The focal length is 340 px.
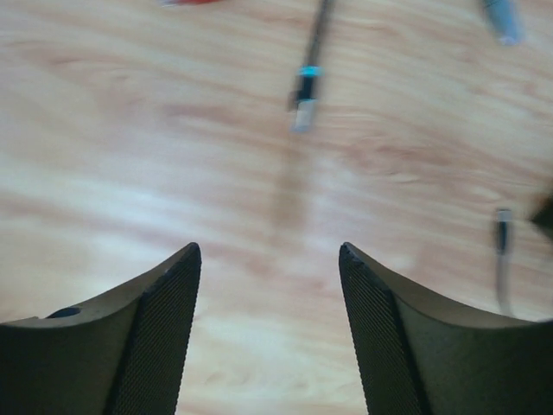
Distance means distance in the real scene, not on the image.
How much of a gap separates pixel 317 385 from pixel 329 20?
0.282m

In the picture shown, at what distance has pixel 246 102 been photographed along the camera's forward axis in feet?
0.777

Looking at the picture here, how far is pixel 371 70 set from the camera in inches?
9.25

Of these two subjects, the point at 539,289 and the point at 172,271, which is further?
the point at 539,289

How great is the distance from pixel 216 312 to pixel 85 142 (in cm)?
16.1

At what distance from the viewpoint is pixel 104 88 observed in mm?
234

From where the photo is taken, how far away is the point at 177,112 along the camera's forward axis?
0.237 meters

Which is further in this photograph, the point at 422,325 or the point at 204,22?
the point at 204,22

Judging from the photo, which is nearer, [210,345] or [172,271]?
[172,271]

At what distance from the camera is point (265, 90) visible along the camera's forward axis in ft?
0.774

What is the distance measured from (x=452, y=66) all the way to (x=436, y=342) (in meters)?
0.235

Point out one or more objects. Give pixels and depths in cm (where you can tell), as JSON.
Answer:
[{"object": "pale plug", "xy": [302, 115], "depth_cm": 23.9}, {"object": "dark cable", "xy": [319, 29]}, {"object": "pale wood-grain table", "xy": [130, 156], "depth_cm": 24.2}]

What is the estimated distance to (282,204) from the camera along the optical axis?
25.0cm

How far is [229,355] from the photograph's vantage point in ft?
0.889

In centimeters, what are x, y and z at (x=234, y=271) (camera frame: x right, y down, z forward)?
(-2.9, 5.0, 25.8)

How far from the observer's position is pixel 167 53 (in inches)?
9.07

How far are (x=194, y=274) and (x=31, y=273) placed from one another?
0.197 metres

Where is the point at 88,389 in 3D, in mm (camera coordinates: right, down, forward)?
(-35, 35, 63)
